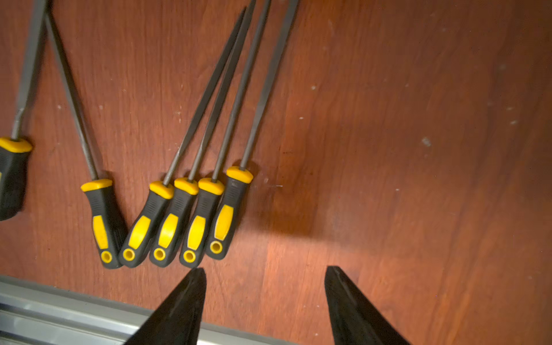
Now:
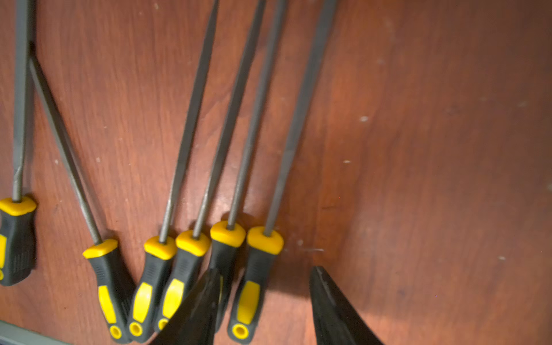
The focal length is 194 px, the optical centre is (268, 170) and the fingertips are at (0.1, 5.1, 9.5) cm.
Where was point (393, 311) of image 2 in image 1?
[329, 233]
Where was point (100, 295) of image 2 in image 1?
[94, 224]
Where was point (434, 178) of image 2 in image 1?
[356, 132]
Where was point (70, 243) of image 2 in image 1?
[62, 184]
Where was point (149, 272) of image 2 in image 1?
[149, 207]
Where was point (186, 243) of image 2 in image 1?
[182, 183]
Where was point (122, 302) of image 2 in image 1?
[115, 231]
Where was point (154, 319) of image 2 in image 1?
[147, 248]
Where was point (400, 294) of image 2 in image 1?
[334, 219]
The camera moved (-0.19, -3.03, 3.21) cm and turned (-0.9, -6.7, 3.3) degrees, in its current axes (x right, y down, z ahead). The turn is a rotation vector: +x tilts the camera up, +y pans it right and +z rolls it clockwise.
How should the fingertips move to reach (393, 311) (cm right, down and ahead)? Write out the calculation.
Match in image 1: (329, 233)
Lens distortion: small
Corrected for the turn = (329, 233) rotated by (0.9, 6.7, -3.3) degrees = (358, 228)
Disparity in y = 228 - 311 = -83 px
Pixels from centre = 228 - 170 = 58 px
Depth = (focal length * move down - pixels from centre * move ahead) / disparity = (194 * (-3.03) - 58 * 3.21) / (-83) = (-587.82 - 186.18) / (-83) = -774 / (-83) = 9.3 cm
Right of the camera ≈ 6.0 cm
Down from the camera ≈ 6.4 cm
Offset = (right, down, depth) - fingertips = (6.0, 6.4, 9.3) - (0.1, 5.1, 9.5) = (5.9, 1.3, -0.2) cm
Between the fingers? no
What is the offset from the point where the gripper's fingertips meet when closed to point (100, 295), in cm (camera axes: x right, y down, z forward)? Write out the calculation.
Match in image 1: (94, 224)
Lens distortion: small
Corrected for the turn = (94, 224) rotated by (0.9, 6.7, -3.3) degrees = (135, 225)
Disparity in y = 225 - 295 = -70 px
Pixels from centre = 225 - 170 = 55 px
Depth = (focal length * move down - pixels from centre * move ahead) / disparity = (194 * (-3.03) - 55 * 3.21) / (-70) = (-587.82 - 176.55) / (-70) = -764.37 / (-70) = 10.9 cm
Right of the camera ≈ -9.5 cm
Down from the camera ≈ 6.6 cm
Offset = (right, down, depth) - fingertips = (-9.5, 6.6, 10.9) - (0.1, 5.1, 9.5) = (-9.6, 1.5, 1.4) cm
Between the fingers? no
